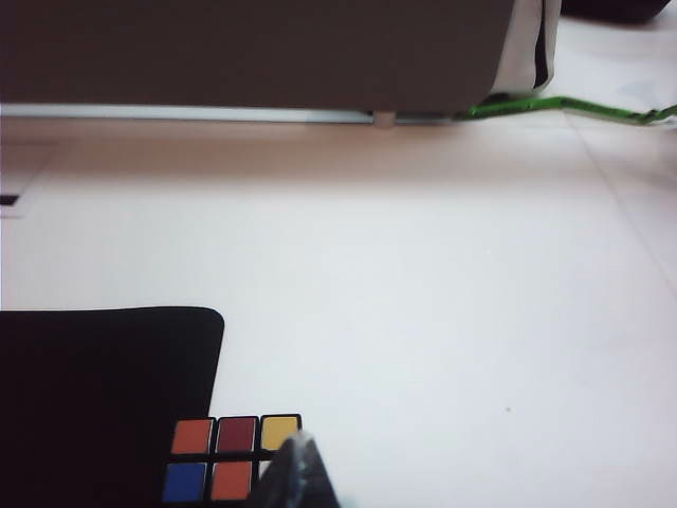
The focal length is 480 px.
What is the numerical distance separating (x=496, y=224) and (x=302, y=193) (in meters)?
0.17

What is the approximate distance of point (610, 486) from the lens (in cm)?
25.9

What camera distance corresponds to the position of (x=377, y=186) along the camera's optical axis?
43.3 centimetres

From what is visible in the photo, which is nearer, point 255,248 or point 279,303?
point 279,303

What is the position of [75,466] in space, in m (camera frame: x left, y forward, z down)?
(0.143, 0.257, 0.114)

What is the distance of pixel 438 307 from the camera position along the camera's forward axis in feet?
1.12

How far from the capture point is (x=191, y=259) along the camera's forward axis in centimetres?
36.6

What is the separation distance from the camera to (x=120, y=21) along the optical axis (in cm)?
41.7

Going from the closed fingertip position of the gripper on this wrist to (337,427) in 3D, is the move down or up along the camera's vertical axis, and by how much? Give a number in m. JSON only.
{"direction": "down", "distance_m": 0.063}

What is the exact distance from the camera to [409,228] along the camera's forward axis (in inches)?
15.62

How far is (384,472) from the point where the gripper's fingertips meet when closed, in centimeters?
18.7

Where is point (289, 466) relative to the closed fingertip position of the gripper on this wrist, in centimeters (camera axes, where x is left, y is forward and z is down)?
(0.1, -1.1, 0.0)

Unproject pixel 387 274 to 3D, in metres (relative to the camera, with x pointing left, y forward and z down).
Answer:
(-0.032, 0.360, 0.017)

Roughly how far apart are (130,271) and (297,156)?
18.8 cm

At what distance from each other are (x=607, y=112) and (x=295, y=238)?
0.38 metres

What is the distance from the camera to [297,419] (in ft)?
0.73

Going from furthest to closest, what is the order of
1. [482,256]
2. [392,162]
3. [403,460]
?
[392,162]
[482,256]
[403,460]

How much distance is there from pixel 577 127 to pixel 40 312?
1.692ft

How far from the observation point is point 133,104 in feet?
1.56

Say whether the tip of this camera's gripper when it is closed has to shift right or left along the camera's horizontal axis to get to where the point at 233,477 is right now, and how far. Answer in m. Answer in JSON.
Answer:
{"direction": "left", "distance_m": 0.038}

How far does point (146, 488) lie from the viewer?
0.821 ft

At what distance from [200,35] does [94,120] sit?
0.526 feet

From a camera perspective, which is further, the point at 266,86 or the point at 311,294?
the point at 266,86

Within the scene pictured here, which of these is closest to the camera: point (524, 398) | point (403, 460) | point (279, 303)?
point (403, 460)

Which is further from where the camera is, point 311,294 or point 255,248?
point 255,248

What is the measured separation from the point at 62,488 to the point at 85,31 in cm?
37.0

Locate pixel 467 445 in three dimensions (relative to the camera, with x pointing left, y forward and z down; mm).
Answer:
(-69, 272, 108)
